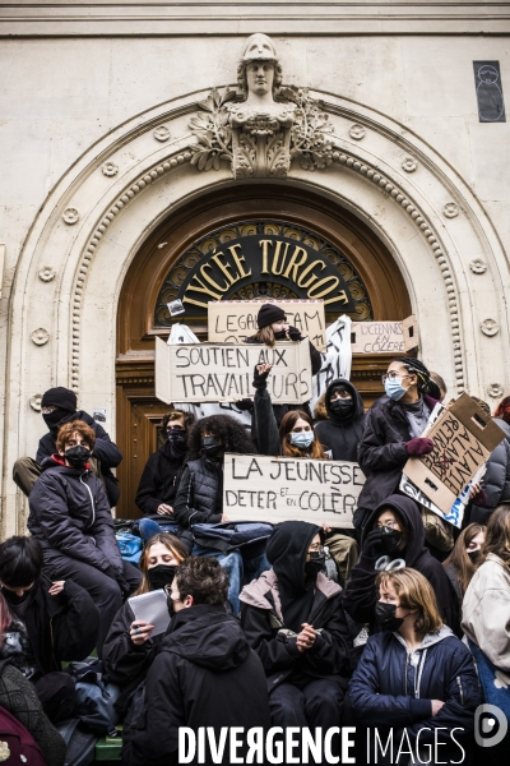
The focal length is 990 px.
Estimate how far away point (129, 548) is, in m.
7.508
